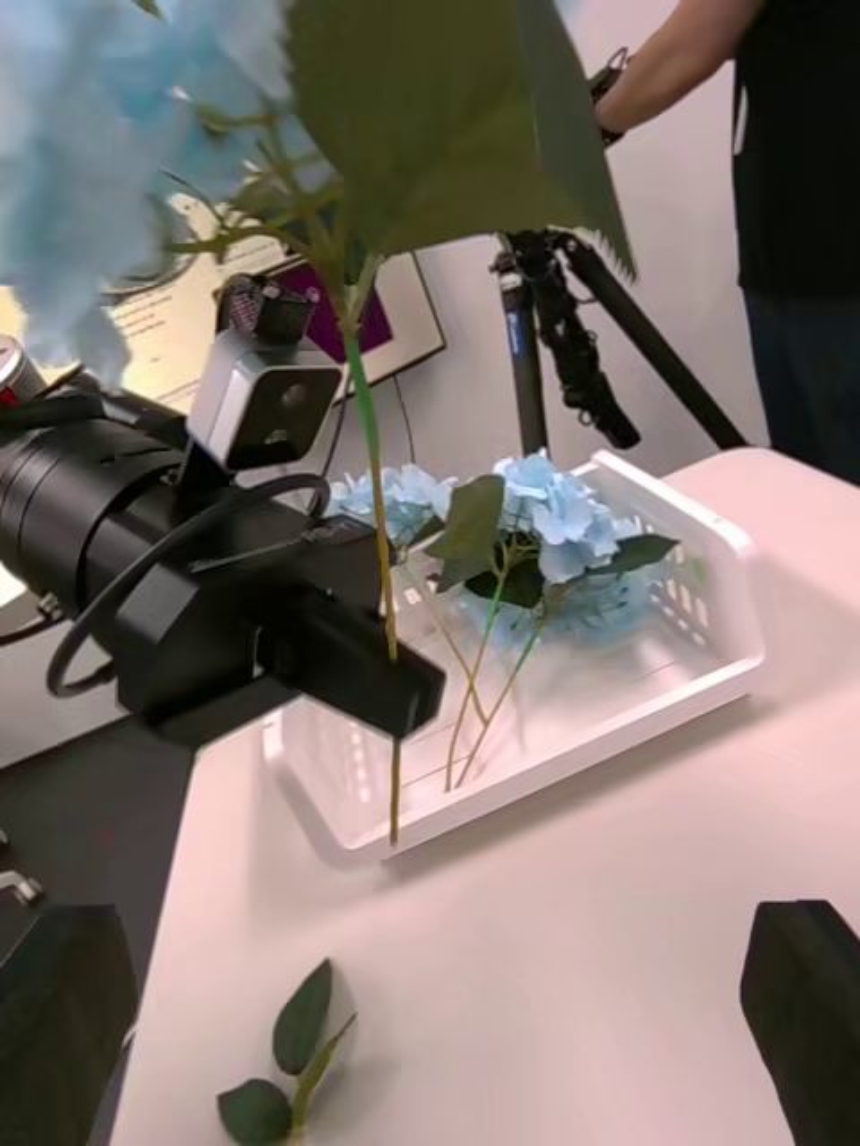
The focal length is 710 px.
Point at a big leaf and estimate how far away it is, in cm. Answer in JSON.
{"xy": [300, 1028], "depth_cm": 42.4}
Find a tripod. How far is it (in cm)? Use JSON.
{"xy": [533, 283], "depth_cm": 95.5}
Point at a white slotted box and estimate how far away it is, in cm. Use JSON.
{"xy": [703, 634], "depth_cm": 56.5}
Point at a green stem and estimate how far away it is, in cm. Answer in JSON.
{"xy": [541, 622], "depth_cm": 63.4}
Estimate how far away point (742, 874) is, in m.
0.41
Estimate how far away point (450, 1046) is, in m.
0.39
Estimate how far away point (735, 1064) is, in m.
0.33
